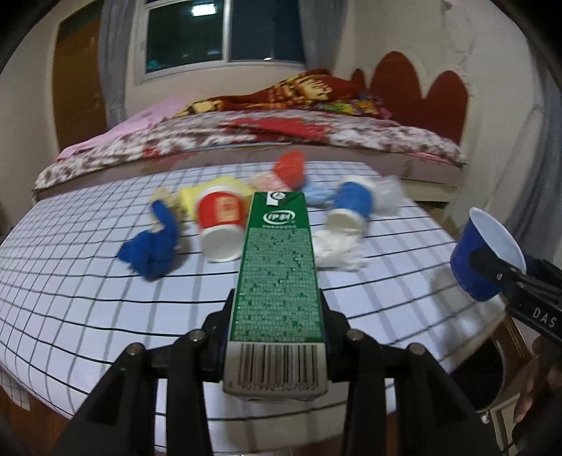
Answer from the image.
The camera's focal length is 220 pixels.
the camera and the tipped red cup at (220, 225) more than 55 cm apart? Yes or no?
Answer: No
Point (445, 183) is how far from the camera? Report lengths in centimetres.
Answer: Approx. 74.7 cm
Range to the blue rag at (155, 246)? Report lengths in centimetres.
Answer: Approx. 20.9 cm
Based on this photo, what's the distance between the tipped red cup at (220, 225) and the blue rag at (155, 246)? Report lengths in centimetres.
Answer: Approx. 7.8 cm
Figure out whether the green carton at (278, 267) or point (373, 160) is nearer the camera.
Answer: The green carton at (278, 267)
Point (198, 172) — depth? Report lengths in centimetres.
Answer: Approx. 48.0 cm
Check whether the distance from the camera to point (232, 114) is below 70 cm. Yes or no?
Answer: No
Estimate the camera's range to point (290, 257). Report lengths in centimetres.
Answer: Approx. 10.7 cm
